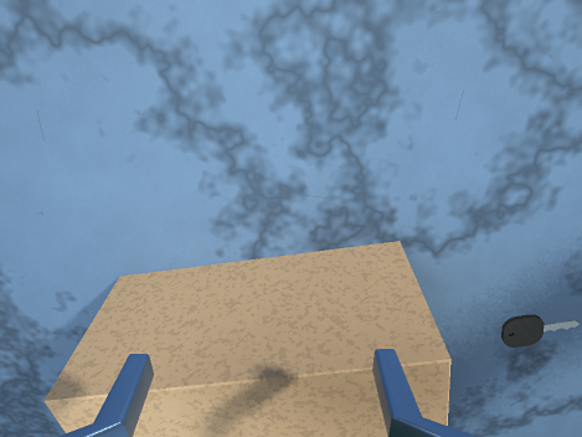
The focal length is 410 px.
1. is the box @ 262,355 nearer to camera compared to the key @ 530,329
A: Yes B: No
A: Yes
2. is the point at 178,186 nearer to camera compared to the point at 201,402
A: Yes B: No
B: No
3. is the point at 561,247 nearer to camera compared to the point at 161,135
A: Yes B: No
B: No
4. is the point at 312,81 nearer to camera compared to the point at 217,261
A: Yes B: No
A: Yes
